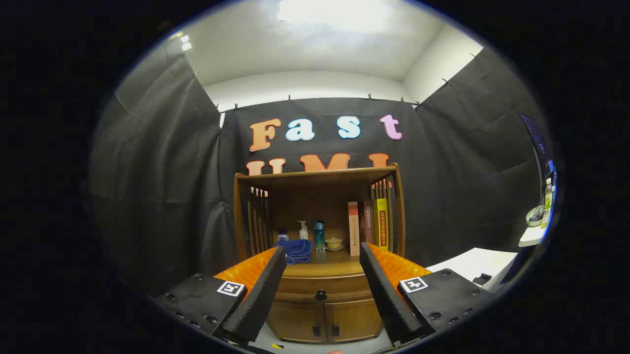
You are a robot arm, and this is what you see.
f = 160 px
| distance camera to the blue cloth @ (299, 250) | 72 cm |
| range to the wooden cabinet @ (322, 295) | 47 cm |
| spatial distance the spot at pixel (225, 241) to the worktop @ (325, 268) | 105 cm |
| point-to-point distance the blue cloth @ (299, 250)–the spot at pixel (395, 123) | 168 cm |
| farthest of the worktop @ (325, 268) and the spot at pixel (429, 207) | The spot at pixel (429, 207) |
